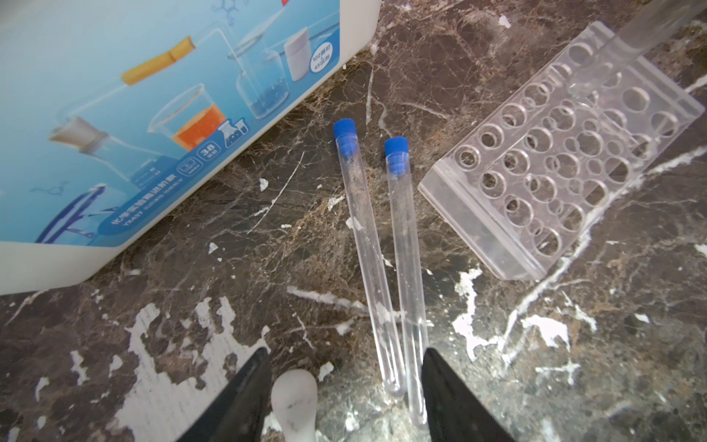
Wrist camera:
Euclidean distance the white ceramic pestle at (295,398) to the brown marble tabletop at (153,306): 109 mm
closest to lens, the white ceramic pestle at (295,398) or pixel (261,299): the white ceramic pestle at (295,398)
farther of pixel (409,15) and the brown marble tabletop at (153,306): pixel (409,15)
farther from camera (pixel (351,77) vs pixel (556,104)): pixel (351,77)
pixel (188,369) distance from lens: 153 mm
